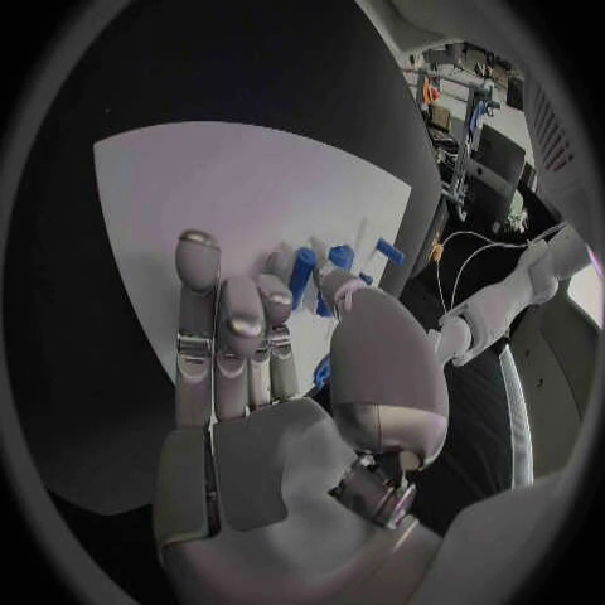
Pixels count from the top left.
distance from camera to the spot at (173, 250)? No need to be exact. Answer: Approximately 3 inches
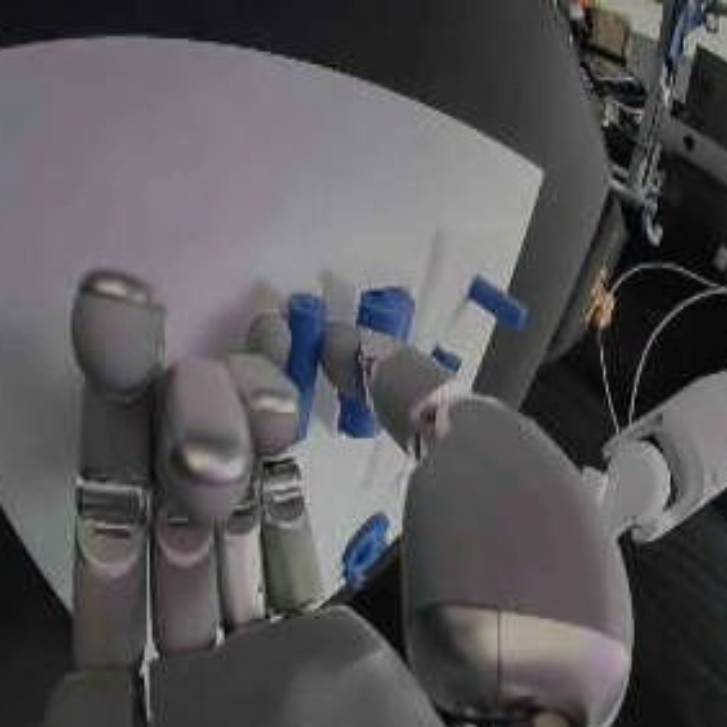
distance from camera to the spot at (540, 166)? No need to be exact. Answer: Approximately 11 inches
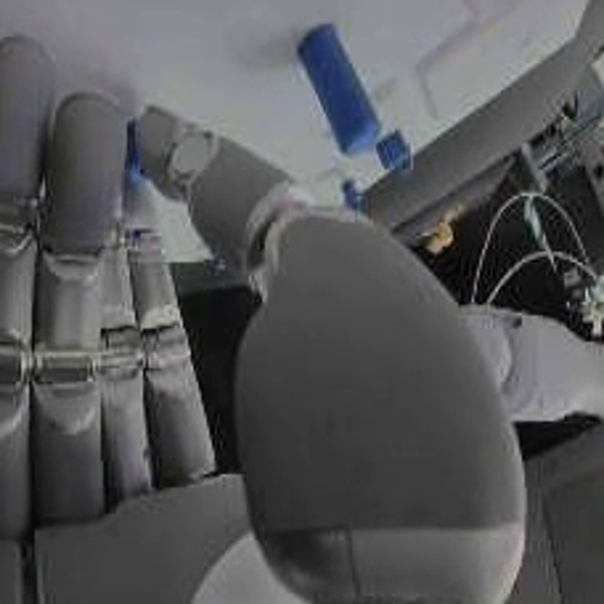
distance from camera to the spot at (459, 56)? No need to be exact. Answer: Approximately 8 inches
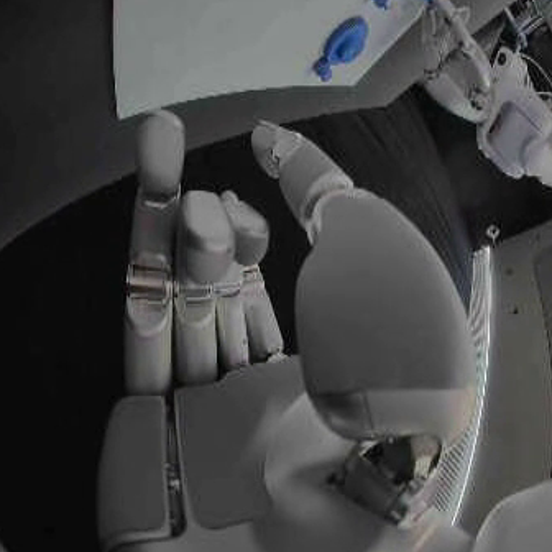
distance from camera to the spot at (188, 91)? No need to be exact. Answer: Approximately 6 inches
